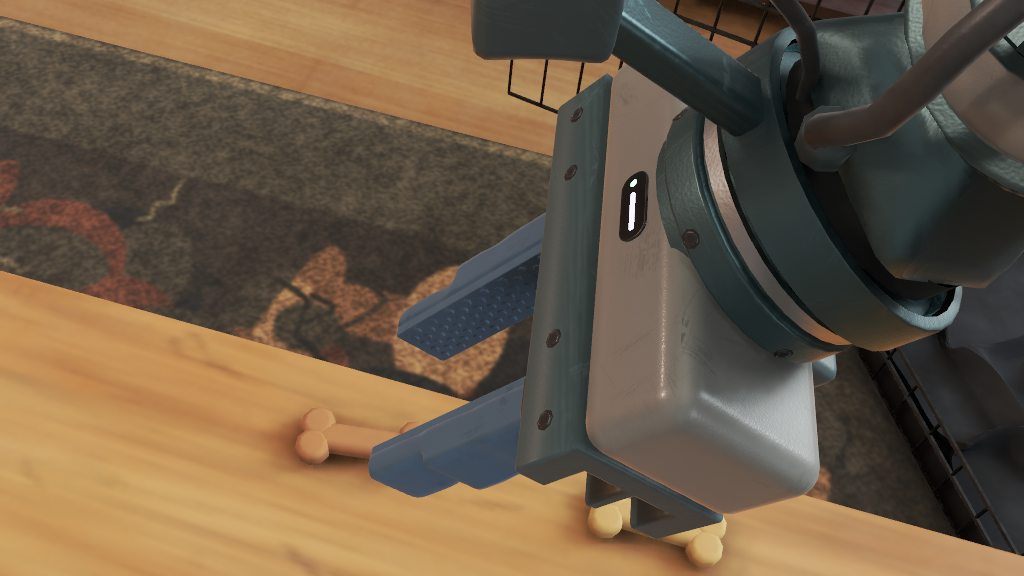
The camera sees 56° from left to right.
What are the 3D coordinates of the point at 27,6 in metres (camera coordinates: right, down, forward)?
(-0.587, -0.341, 1.164)

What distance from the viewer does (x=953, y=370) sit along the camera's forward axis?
0.944 m

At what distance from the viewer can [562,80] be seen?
1160 mm

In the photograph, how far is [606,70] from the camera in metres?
1.176

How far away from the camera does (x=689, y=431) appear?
7.14 inches

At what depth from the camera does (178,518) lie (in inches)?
14.72

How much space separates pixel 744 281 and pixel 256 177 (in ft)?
2.989

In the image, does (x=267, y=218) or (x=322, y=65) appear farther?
(x=322, y=65)

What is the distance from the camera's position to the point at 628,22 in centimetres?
16.0

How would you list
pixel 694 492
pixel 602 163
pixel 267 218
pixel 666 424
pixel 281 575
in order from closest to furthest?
pixel 666 424
pixel 694 492
pixel 602 163
pixel 281 575
pixel 267 218

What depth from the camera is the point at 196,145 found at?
105.3 cm

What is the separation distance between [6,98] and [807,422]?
1.097 m

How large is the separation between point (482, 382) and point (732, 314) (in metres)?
0.727

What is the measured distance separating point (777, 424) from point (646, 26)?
0.276 ft

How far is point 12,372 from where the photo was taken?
0.404 m

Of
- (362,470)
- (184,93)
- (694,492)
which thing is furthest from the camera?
(184,93)

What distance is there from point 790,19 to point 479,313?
15.3 centimetres

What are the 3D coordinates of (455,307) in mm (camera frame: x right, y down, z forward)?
(-17, 6, 293)

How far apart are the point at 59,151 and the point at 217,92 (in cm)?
18.1

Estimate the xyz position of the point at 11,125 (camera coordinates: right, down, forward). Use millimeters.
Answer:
(-546, -177, 1049)

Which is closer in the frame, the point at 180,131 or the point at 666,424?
the point at 666,424

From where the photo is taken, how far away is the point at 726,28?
123.7 centimetres

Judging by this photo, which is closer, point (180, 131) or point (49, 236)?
point (49, 236)
